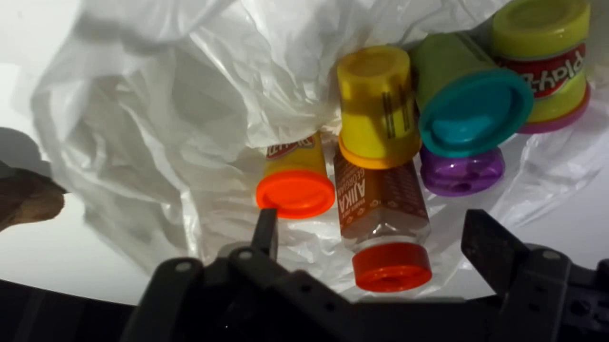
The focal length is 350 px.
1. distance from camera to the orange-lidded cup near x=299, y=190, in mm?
215mm
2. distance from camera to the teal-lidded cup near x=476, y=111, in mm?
163mm
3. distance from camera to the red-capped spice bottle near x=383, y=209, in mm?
202mm
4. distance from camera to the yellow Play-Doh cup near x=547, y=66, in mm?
161mm
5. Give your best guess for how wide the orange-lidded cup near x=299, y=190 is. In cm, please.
4.5cm
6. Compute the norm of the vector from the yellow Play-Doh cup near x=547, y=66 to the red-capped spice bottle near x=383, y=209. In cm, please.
10.5cm
